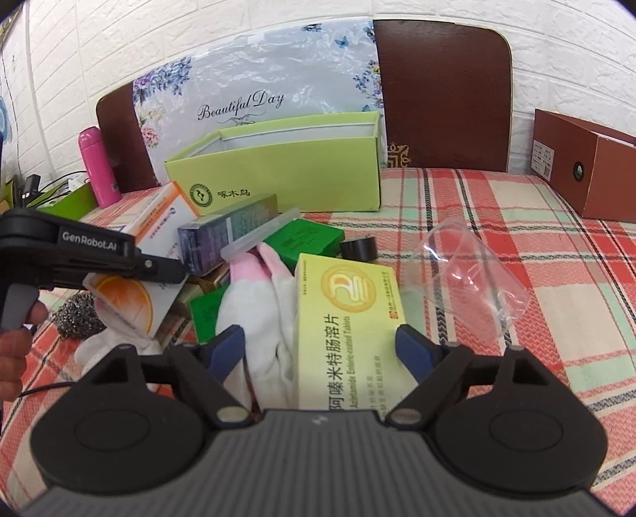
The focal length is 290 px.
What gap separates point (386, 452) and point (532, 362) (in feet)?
0.190

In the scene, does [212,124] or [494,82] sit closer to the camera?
[494,82]

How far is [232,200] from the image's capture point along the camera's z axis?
367mm

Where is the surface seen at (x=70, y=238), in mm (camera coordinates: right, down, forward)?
(-124, -10, 110)

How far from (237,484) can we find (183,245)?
8.22 inches

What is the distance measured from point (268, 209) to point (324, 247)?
0.088 meters

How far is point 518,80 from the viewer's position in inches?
13.24

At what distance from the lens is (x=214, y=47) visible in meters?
0.399

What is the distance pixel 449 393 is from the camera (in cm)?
6.5

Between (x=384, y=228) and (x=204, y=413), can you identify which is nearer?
(x=204, y=413)

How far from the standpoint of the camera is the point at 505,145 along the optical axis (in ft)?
1.266

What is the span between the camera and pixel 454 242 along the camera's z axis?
10.85 inches

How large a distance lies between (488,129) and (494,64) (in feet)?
0.364

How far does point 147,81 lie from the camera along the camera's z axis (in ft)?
1.465

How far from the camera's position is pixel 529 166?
41.7 centimetres

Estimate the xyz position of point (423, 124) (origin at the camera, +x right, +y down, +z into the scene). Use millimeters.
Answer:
(165, -207, 409)

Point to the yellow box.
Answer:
[350,318]

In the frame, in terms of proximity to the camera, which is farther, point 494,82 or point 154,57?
point 154,57
